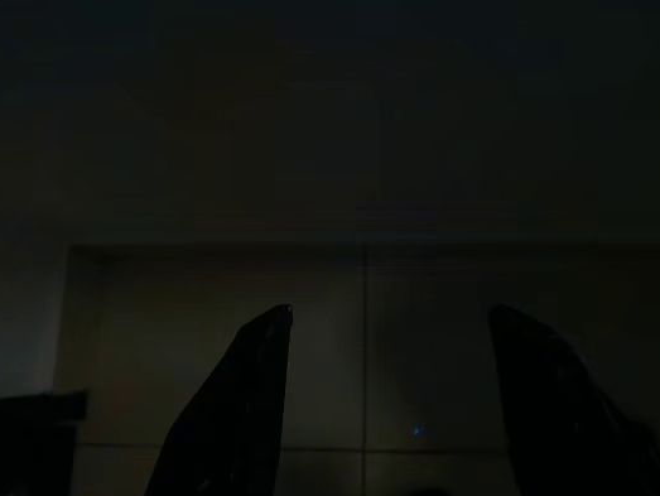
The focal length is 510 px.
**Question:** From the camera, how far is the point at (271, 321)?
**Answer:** ~9.9 cm

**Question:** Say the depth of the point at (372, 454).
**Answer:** ~64.9 cm

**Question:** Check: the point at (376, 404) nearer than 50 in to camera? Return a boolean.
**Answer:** True

